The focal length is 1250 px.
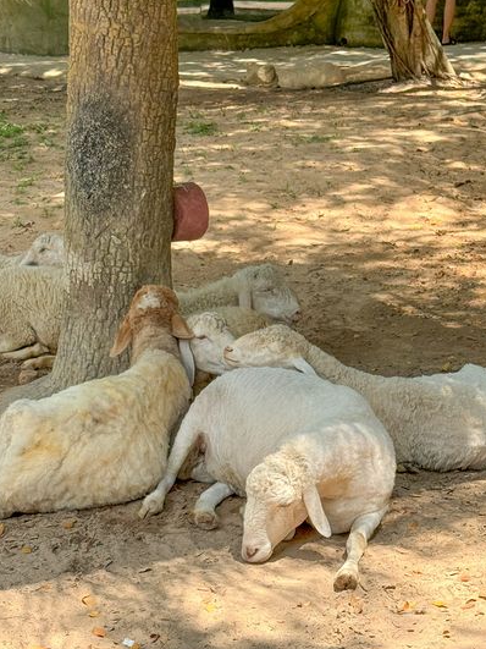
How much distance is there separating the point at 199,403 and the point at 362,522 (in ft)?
3.09

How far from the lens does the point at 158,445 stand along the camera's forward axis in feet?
17.4

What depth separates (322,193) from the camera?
31.3 ft

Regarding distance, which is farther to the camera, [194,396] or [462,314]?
[462,314]

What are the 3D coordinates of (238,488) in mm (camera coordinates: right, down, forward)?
(-18, 690, 5230)

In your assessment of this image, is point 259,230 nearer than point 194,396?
No

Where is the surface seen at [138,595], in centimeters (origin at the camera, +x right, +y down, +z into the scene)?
(-38, 98, 447)

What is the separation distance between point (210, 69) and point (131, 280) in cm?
939

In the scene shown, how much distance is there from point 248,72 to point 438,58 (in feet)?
7.93

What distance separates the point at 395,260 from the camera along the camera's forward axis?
8.45 m

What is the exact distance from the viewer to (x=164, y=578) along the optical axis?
4574 mm

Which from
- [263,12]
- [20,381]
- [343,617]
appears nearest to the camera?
[343,617]

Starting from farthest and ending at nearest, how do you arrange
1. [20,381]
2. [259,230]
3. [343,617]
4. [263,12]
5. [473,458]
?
[263,12]
[259,230]
[20,381]
[473,458]
[343,617]

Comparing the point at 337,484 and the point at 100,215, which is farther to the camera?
the point at 100,215

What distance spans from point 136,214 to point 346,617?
2251 millimetres

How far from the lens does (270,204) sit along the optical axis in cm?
933

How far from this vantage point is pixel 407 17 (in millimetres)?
12249

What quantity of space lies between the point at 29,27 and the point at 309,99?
17.6 ft

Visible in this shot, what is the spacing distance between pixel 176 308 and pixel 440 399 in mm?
1271

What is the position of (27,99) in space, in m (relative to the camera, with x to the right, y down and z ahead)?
(-2.30, -2.39, 13.47)

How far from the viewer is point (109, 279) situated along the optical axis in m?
5.79

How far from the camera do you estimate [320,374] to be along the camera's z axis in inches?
220

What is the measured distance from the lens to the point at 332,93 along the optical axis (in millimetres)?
12856
